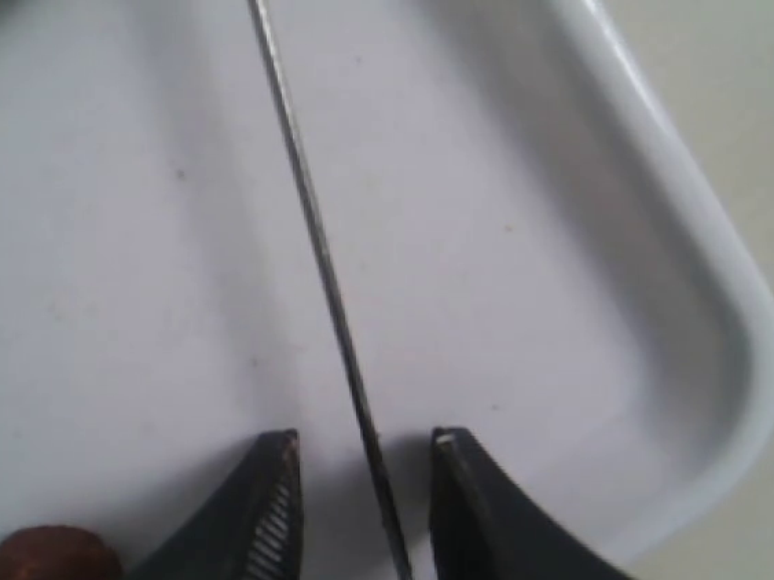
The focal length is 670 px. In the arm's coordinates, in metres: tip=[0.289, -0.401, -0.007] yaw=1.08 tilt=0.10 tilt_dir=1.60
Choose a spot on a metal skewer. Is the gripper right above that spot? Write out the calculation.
Metal skewer: at (404, 562)
Where the gripper would land: (365, 473)
Error right in the picture ≈ 0.007 m
Error up in the picture ≈ -0.018 m
Picture right, in the arm's axes = (cos(yaw), sin(yaw)) = (cos(1.08), sin(1.08)) = (0.471, 0.882)
Picture up, in the arm's axes = (-sin(yaw), cos(yaw)) = (-0.882, 0.471)
Move = error right · picture right + error up · picture up = 0.007 · (0.471, 0.882) + (-0.018) · (-0.882, 0.471) = (0.019, -0.002) m
Goal = tip + move = (0.289, -0.401) + (0.019, -0.002) = (0.308, -0.403) m
Length of the move = √(0.019² + (-0.002)²) = 0.019 m
Lined up (within 0.02 m)? 0.019 < 0.02, so yes
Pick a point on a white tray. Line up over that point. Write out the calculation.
White tray: at (554, 287)
Where the gripper would land: (365, 473)
Error right in the picture ≈ 0.032 m
Error up in the picture ≈ 0.034 m
Picture right, in the arm's axes = (cos(yaw), sin(yaw)) = (cos(1.08), sin(1.08)) = (0.471, 0.882)
Picture up, in the arm's axes = (-sin(yaw), cos(yaw)) = (-0.882, 0.471)
Move = error right · picture right + error up · picture up = 0.032 · (0.471, 0.882) + 0.034 · (-0.882, 0.471) = (-0.015, 0.044) m
Goal = tip + move = (0.289, -0.401) + (-0.015, 0.044) = (0.274, -0.357) m
Length of the move = √((-0.015)² + 0.044²) = 0.046 m
Lined up before the move (within 0.02 m)? 0.046 ≥ 0.02, so no
